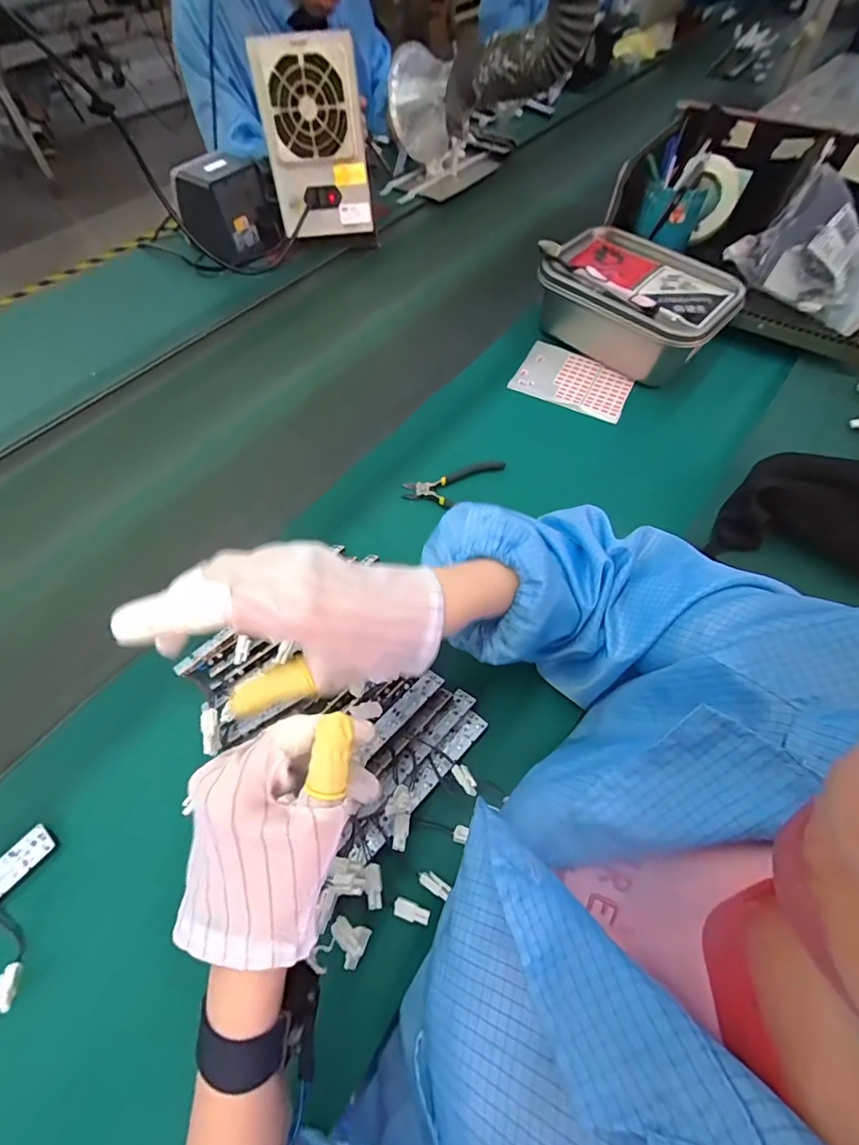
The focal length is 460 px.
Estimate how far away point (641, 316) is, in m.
0.597
